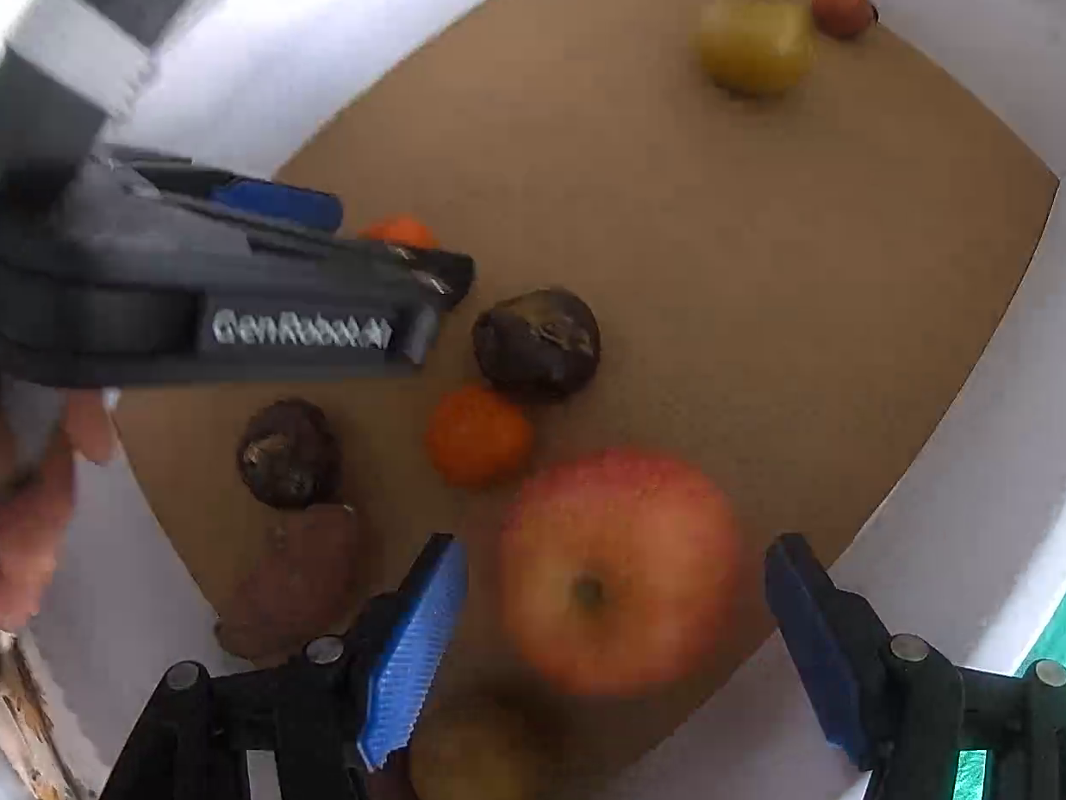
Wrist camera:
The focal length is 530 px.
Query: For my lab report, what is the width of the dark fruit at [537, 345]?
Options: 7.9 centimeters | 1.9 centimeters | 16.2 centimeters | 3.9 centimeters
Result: 3.9 centimeters
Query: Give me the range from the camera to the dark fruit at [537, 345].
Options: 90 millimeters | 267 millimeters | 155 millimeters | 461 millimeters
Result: 155 millimeters
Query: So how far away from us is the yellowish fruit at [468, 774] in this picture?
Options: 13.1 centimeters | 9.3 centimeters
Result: 13.1 centimeters
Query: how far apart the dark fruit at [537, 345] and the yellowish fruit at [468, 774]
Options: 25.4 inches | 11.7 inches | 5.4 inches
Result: 5.4 inches
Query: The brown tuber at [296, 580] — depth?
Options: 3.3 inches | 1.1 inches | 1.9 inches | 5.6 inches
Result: 5.6 inches
